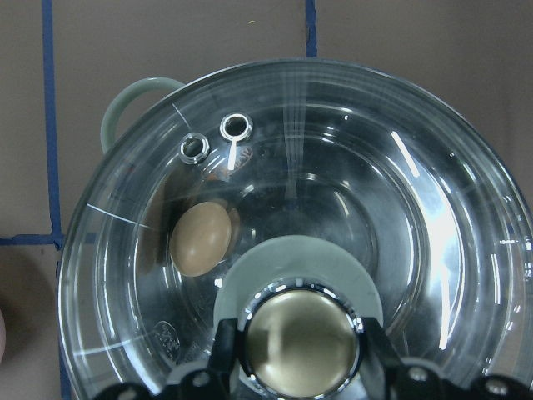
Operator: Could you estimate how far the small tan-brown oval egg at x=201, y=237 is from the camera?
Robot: 0.268 metres
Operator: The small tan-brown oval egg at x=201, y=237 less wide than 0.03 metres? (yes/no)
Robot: no
